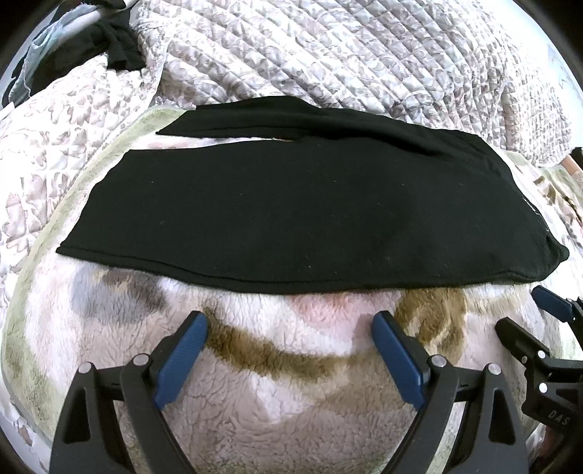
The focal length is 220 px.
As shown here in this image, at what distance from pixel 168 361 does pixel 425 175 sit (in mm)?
251

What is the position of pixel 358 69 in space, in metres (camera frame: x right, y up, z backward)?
(0.133, 0.339, -0.303)

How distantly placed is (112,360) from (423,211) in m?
0.223

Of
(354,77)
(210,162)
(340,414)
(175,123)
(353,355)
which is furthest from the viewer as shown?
(354,77)

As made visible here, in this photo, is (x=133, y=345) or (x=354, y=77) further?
(x=354, y=77)

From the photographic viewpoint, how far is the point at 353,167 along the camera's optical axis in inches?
7.36

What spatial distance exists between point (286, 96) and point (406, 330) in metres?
0.389

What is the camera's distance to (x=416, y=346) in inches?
2.87

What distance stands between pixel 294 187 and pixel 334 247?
0.209 ft

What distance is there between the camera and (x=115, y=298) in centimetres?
10.1

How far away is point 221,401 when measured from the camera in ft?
0.259

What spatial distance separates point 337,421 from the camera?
0.244 ft

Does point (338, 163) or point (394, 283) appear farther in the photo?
point (338, 163)

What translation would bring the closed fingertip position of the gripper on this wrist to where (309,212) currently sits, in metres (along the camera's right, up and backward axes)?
(0.015, 0.060, -0.017)

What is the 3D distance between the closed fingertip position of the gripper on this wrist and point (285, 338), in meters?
0.028

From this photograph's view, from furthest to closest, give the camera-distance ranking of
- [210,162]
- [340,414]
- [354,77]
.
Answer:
1. [354,77]
2. [210,162]
3. [340,414]

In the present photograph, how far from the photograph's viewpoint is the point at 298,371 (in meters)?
0.092

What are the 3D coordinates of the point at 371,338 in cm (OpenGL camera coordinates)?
(4.3, -4.5, -10.3)

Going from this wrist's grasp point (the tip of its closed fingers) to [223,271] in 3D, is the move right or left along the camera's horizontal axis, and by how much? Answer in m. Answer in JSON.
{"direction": "left", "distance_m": 0.035}

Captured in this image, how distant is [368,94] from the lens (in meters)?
0.331

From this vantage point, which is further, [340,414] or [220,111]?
[220,111]

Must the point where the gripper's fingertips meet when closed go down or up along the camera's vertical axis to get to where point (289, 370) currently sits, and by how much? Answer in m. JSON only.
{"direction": "down", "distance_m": 0.020}

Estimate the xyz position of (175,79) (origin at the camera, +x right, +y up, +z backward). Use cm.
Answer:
(-20.8, 31.5, -28.3)

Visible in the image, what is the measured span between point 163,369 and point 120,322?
5.6 centimetres

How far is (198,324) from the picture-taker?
0.095 metres

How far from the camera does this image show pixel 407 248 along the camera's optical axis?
126 mm

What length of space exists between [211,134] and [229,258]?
8.05 inches
